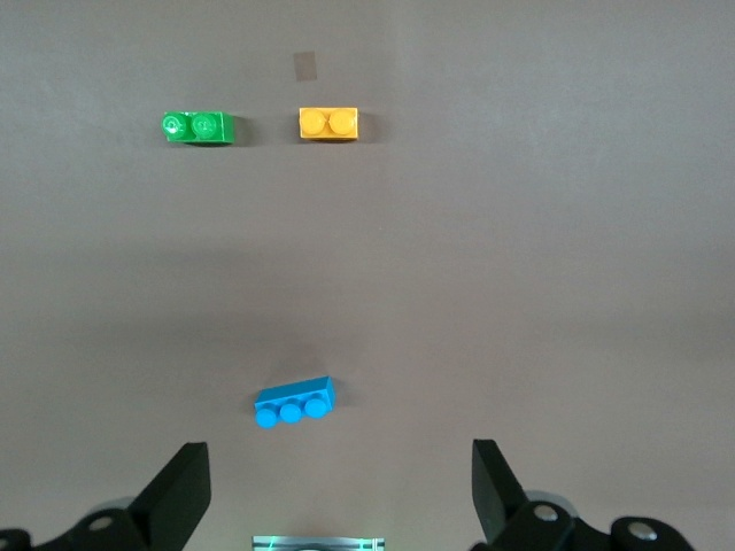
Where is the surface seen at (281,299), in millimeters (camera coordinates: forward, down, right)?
(571, 24, -114)

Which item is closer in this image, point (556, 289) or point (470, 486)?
point (556, 289)

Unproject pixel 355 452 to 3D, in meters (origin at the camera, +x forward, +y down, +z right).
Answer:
(0.631, 0.245, -0.022)

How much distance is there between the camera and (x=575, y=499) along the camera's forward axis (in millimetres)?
649

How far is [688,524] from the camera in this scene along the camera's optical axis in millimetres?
657

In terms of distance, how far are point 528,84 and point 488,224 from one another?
0.163 meters

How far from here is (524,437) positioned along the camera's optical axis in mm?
621

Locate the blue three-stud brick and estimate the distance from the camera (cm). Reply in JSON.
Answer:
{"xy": [295, 402], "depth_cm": 56.6}

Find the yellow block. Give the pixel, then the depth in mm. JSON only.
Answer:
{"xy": [330, 124], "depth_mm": 473}

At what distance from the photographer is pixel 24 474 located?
0.646 m

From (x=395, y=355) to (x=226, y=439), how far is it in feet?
0.888

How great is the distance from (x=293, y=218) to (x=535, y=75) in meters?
0.324

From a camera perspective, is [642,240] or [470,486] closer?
[642,240]

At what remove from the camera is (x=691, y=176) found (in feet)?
1.717

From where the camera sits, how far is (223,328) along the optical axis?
583 mm

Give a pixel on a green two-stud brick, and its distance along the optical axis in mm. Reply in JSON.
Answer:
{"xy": [196, 126], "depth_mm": 473}

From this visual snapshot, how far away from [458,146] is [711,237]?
0.333 metres

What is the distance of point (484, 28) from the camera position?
0.485 m

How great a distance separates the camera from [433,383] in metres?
0.601

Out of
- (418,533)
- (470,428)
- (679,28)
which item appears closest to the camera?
(679,28)
